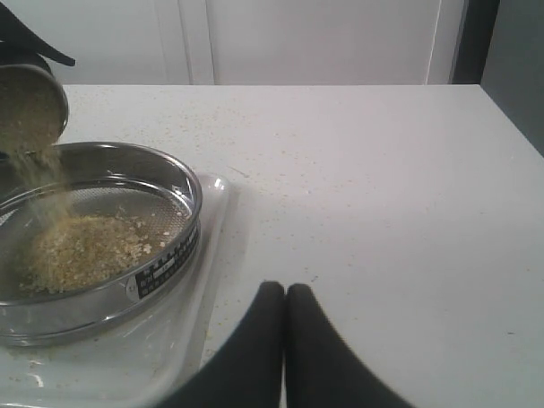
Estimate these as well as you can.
> My camera shows the tray at (178, 340); should I move up or down in this frame to point straight at it?
down
> distance from fingertips to the sieve at (171, 260)? Give it in cm. Roughly is fine. Just the number.
24
> Would the tray at (178, 340) remain out ahead of the end effector after it moves 9 cm forward?
Yep.
> lateral delta fingertips to the tray at (178, 340)
Give it in cm. Roughly is fine. Just the number. Use signs: + is right.
-7
